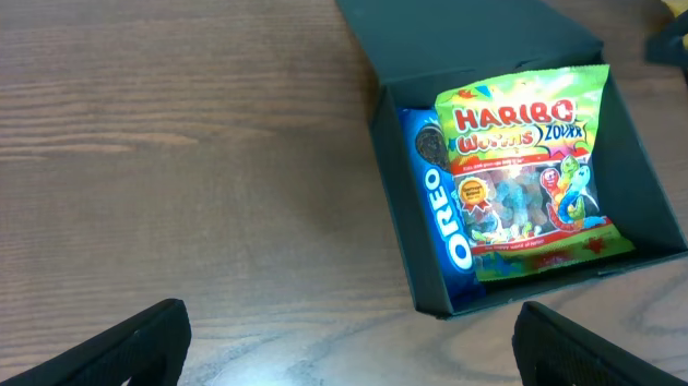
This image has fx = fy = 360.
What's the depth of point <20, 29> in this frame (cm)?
35.4 cm

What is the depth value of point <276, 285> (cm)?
31.0 cm

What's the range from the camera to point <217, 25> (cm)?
37.0 cm

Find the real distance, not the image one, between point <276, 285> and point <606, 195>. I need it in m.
0.305 m

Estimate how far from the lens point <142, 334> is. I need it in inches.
3.0 in

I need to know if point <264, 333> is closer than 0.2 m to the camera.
no

